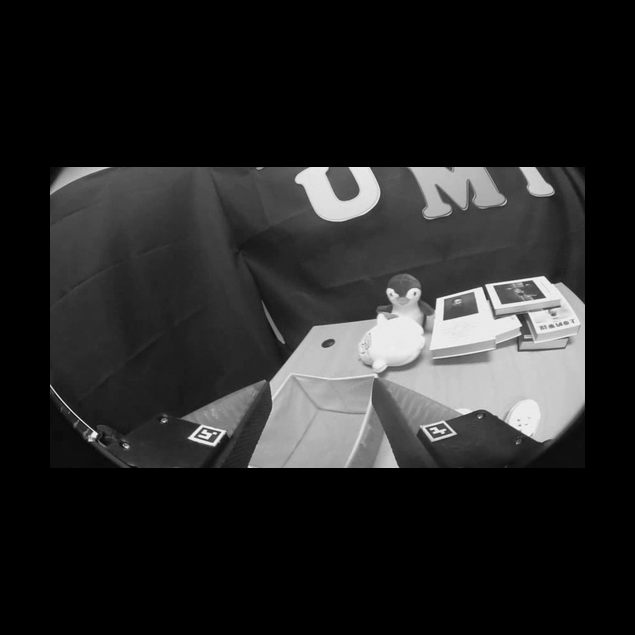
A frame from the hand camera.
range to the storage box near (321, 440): 40.6 cm
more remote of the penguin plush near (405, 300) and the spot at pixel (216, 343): the spot at pixel (216, 343)
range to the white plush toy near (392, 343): 49.7 cm
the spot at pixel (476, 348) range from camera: 37.1 cm
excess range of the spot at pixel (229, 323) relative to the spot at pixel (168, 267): 26.2 cm
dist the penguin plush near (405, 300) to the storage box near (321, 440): 48.0 cm
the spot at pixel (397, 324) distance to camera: 52.2 cm
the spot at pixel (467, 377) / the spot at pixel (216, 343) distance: 94.7 cm
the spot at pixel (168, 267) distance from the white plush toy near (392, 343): 87.6 cm
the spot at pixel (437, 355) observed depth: 44.5 cm
